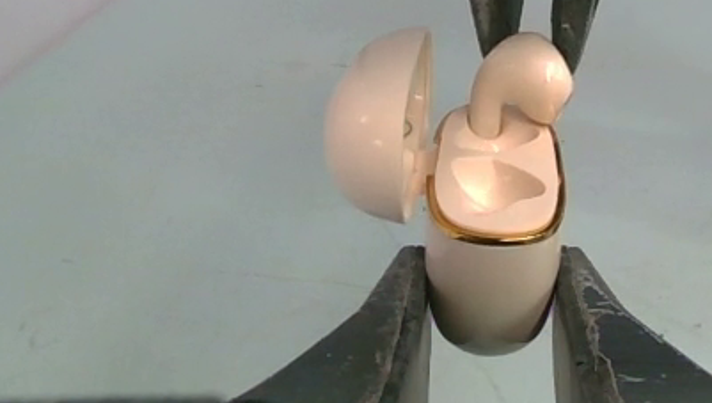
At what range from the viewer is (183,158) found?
1.941ft

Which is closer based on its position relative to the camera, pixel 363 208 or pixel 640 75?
pixel 363 208

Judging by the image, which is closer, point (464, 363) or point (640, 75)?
point (464, 363)

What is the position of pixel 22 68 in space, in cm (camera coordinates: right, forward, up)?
(-29.4, 75.6, 12.1)

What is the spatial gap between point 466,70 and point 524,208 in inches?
18.52

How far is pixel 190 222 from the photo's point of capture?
21.15 inches

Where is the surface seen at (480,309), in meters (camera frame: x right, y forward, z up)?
(0.020, 0.119, -0.017)

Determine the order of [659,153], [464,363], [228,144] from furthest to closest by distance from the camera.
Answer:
[228,144] → [659,153] → [464,363]

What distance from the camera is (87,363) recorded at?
0.476 m

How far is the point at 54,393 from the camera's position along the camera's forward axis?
46.8 centimetres

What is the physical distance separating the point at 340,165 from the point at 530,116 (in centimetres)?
4.1

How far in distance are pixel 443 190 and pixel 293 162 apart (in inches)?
17.17

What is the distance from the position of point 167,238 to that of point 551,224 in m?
0.444

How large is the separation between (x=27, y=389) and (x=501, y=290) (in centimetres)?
42.2

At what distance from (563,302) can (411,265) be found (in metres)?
0.030

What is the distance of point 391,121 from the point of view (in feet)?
0.368

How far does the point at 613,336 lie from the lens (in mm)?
96

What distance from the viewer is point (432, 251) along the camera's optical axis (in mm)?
121

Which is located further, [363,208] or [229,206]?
[229,206]

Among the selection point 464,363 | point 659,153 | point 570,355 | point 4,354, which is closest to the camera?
point 570,355

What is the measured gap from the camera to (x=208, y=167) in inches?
22.67

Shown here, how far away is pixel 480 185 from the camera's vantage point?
0.404 ft

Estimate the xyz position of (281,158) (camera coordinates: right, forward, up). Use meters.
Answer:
(-0.049, 0.559, 0.030)
